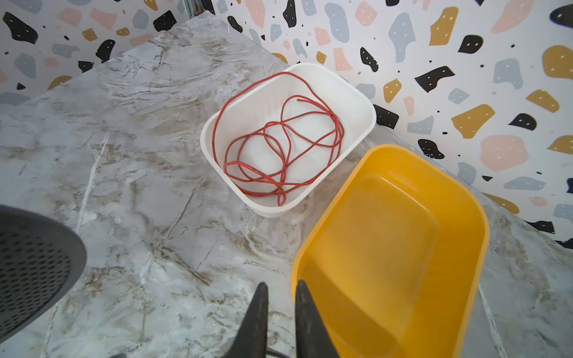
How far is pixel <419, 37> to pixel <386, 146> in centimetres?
15.0
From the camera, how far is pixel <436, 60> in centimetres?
28.4
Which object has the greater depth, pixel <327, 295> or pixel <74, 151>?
pixel <74, 151>
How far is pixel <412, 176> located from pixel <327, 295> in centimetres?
19.5
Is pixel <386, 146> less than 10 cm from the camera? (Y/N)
N
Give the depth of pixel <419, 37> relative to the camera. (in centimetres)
28.0
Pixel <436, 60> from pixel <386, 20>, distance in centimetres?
8.9
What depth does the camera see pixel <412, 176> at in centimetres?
29.0
